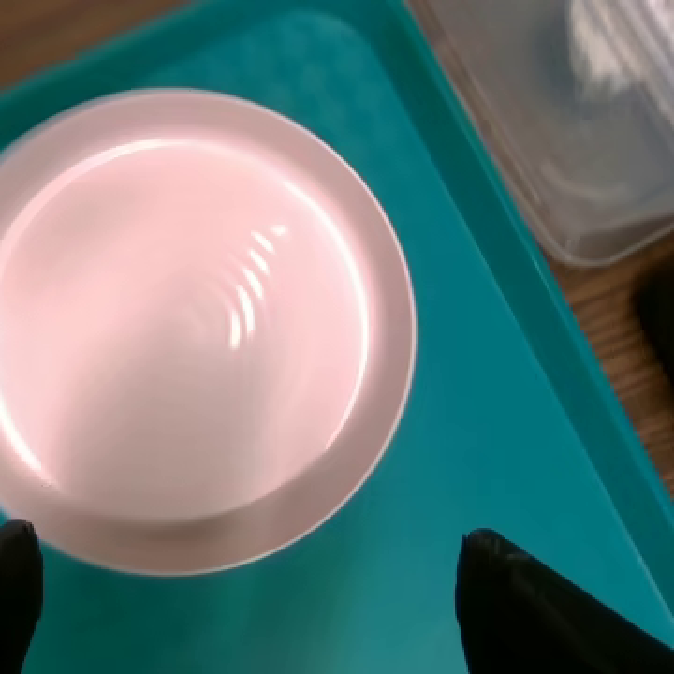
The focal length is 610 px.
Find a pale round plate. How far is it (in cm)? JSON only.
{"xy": [176, 328], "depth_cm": 24.7}
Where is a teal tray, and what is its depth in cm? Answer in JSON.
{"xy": [532, 431], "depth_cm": 26.0}
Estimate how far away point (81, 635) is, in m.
0.245
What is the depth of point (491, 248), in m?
0.260
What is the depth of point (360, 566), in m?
0.253
